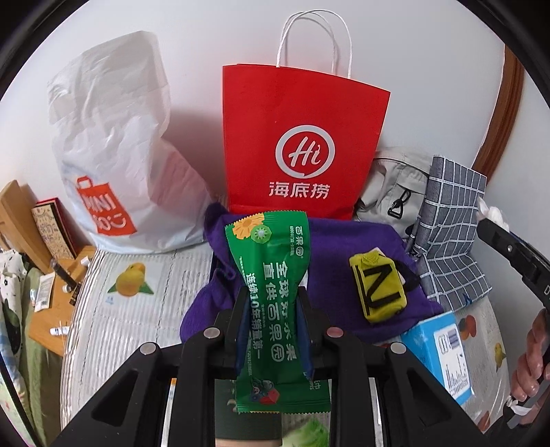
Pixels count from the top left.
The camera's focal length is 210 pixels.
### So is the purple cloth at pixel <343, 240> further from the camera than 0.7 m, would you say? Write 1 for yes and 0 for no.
0

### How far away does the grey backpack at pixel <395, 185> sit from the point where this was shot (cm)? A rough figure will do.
34 cm.

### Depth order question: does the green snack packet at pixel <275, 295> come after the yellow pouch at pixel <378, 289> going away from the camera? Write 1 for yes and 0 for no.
0

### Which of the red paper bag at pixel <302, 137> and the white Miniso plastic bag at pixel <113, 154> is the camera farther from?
The red paper bag.

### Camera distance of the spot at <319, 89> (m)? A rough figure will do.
0.21 m.

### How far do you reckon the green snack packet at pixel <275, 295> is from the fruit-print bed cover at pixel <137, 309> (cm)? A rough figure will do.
26 cm.

